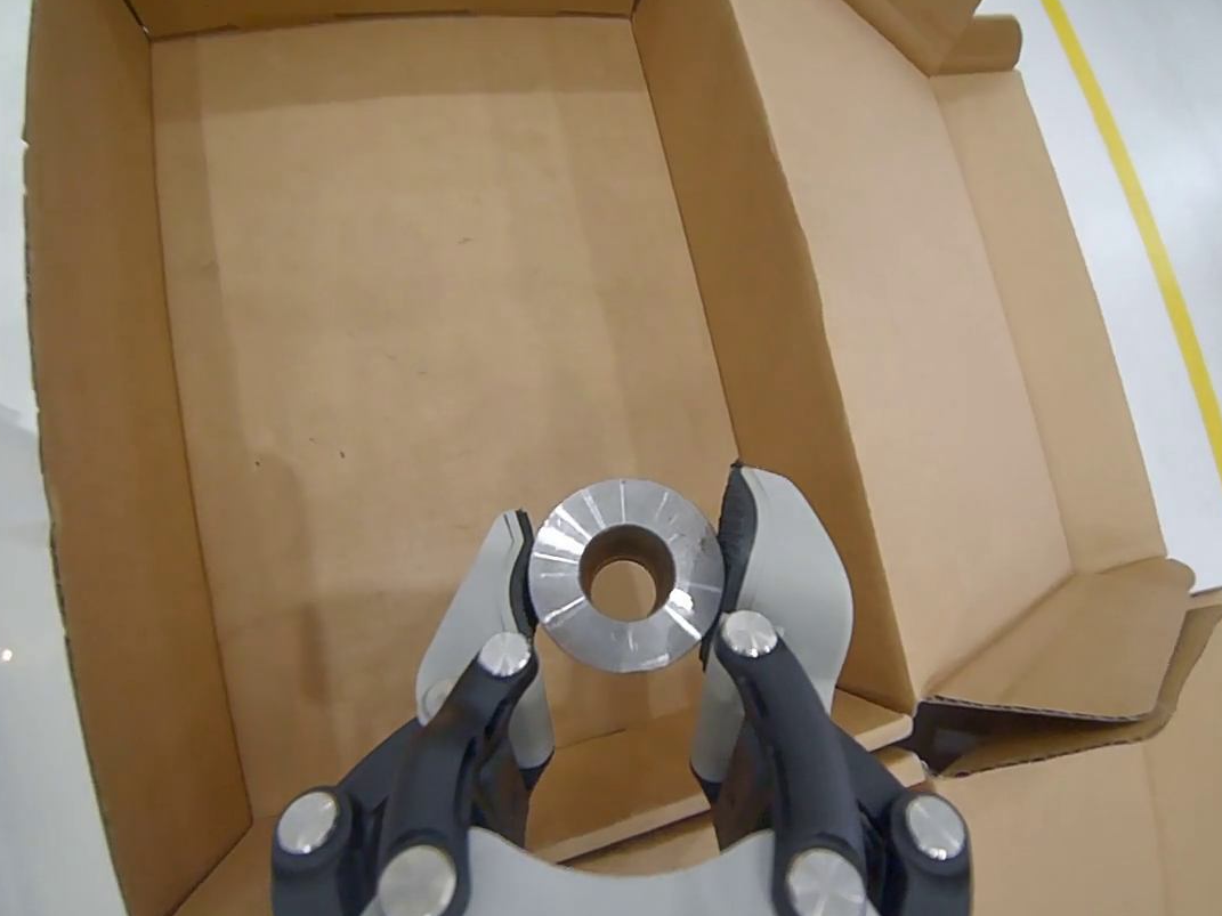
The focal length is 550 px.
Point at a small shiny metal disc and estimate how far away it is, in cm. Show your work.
Position in the image: (637, 521)
Opposite edges: (626, 479), (626, 672)
Size in pixels = 672 - 479 = 193 px
True size ~ 4.0 cm
Depth = focal length * true size / size in pixels = 550 * 4.0 / 193 = 11.4 cm
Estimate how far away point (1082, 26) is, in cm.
132.5
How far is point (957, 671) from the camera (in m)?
0.178
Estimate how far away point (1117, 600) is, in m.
0.239
